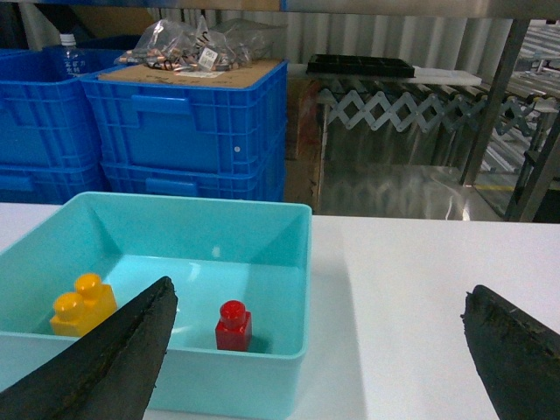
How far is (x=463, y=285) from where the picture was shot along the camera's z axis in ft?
1.60

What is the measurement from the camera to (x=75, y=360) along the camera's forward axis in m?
0.07

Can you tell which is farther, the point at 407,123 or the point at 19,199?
the point at 407,123

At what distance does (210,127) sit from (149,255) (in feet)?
0.82

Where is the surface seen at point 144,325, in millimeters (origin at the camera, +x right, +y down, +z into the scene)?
(-32, 24, 80)

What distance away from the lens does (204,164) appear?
0.66 m

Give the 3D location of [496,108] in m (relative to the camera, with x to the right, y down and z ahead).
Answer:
(0.720, -0.377, 1.189)

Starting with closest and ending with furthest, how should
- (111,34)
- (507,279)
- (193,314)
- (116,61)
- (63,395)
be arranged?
(63,395)
(193,314)
(507,279)
(116,61)
(111,34)

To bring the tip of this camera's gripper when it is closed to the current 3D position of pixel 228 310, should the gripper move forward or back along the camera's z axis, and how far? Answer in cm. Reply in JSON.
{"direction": "forward", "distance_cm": 24.7}

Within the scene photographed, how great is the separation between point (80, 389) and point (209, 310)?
0.37 metres

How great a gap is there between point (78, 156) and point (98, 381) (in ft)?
2.30

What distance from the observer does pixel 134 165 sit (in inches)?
26.97

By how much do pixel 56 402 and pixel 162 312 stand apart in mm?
30

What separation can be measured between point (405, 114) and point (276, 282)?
124.6cm

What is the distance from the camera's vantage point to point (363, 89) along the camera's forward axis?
1.45 metres

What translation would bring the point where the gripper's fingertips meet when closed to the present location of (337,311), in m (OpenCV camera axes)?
(0.056, 0.093, 0.334)

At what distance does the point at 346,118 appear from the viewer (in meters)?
1.47

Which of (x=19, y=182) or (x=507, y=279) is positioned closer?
(x=507, y=279)

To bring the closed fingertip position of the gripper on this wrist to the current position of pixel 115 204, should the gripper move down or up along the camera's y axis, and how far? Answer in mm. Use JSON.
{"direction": "up", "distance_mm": 42}

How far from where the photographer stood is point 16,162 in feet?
2.19

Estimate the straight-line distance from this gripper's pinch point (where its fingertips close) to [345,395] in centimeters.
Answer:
28.7

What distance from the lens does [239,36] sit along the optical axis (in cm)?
82.9

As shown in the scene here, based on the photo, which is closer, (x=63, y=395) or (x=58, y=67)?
(x=63, y=395)

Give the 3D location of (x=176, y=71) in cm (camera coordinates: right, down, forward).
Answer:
(-23.6, -32.0, 76.2)

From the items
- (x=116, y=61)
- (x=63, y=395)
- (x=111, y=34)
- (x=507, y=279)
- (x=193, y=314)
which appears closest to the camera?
(x=63, y=395)

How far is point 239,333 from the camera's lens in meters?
0.35

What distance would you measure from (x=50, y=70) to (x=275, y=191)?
691 mm
